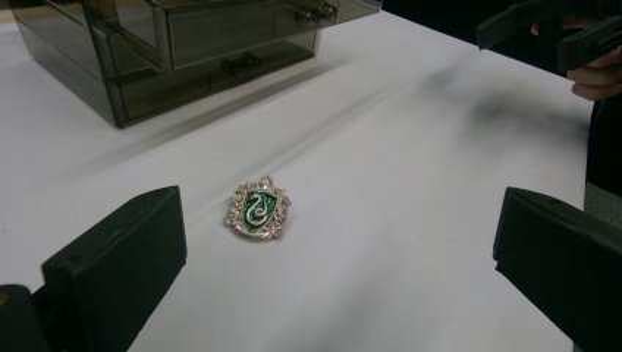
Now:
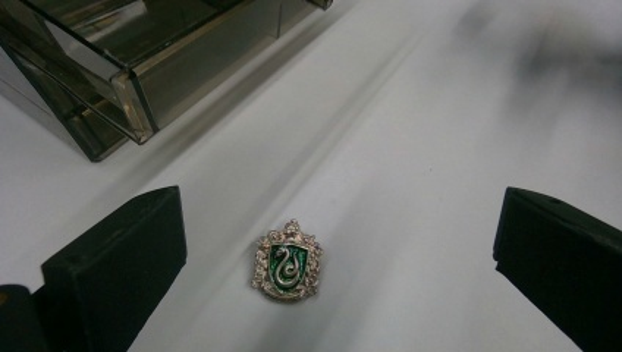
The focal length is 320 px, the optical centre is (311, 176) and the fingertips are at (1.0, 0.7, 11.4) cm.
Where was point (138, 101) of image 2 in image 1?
[165, 34]
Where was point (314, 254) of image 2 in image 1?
[282, 203]
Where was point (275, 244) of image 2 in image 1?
[250, 191]
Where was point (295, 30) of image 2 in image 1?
[294, 71]
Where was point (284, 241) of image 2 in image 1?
[258, 189]
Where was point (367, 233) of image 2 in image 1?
[334, 204]
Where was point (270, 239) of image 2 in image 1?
[247, 188]
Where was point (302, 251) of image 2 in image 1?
[272, 199]
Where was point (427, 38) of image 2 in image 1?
[401, 87]
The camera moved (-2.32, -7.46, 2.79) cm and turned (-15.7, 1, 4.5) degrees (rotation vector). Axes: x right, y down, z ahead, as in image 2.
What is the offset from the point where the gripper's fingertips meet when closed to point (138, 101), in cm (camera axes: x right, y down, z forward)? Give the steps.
In image 1: (165, 34)
Lens distortion: small
Without the rotation = (165, 34) rotated by (15.7, -1, -4.5) degrees = (114, -75)
Disparity in y = -75 - 101 = -176 px
Pixels from centre = -75 - 176 = -251 px
Depth = (focal length * move down - pixels from centre * move ahead) / disparity = (320 * (-7.46) - (-251) * 2.79) / (-176) = (-2387.2 - (-700.29)) / (-176) = -1686.91 / (-176) = 9.6 cm
Right of the camera = (x - centre x) * depth / focal length = (138 - 311) * 9.6 / 320 = -5.2 cm
Down from the camera = (y - centre y) * depth / focal length = (101 - 176) * 9.6 / 320 = -2.2 cm
From the fingertips = (right, down, depth) - fingertips = (-5.2, -2.2, 9.6) - (1.0, 0.7, 11.4) = (-6.2, -2.9, -1.8) cm
Is that point where the fingertips would close? no
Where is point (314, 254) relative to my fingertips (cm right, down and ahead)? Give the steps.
In image 1: (282, 203)
Lens distortion: small
Without the rotation = (282, 203) rotated by (15.7, -1, -4.5) degrees = (275, 117)
Disparity in y = 117 - 254 = -137 px
Pixels from centre = 117 - 176 = -59 px
Depth = (focal length * move down - pixels from centre * move ahead) / disparity = (320 * (-7.46) - (-59) * 2.79) / (-137) = (-2387.2 - (-164.61)) / (-137) = -2222.59 / (-137) = 16.2 cm
Right of the camera = (x - centre x) * depth / focal length = (314 - 311) * 16.2 / 320 = 0.2 cm
Down from the camera = (y - centre y) * depth / focal length = (254 - 176) * 16.2 / 320 = 3.9 cm
From the fingertips = (right, down, depth) - fingertips = (0.2, 3.9, 16.2) - (1.0, 0.7, 11.4) = (-0.8, 3.2, 4.8) cm
Is that point where the fingertips would close? no
